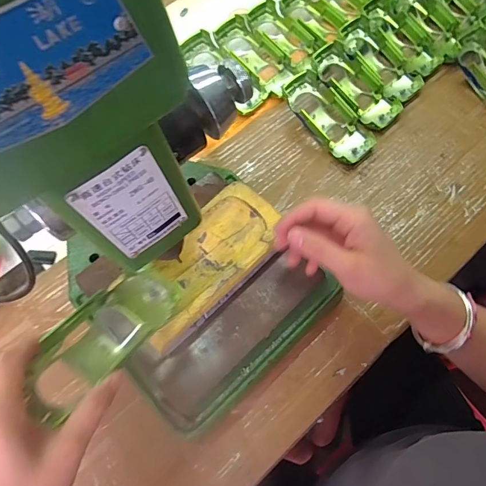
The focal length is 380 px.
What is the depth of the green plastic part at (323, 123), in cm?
49.5
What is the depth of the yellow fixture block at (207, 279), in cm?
36.7
